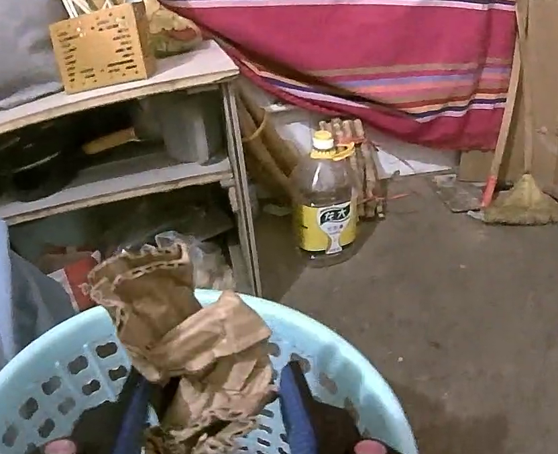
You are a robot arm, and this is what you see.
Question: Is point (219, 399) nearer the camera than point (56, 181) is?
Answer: Yes

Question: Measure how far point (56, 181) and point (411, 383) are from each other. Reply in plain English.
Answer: Taking depth into account, point (56, 181) and point (411, 383) are 0.822 m apart.

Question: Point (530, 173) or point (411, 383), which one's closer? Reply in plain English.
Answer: Of point (411, 383) and point (530, 173), the one in front from the camera's view is point (411, 383).

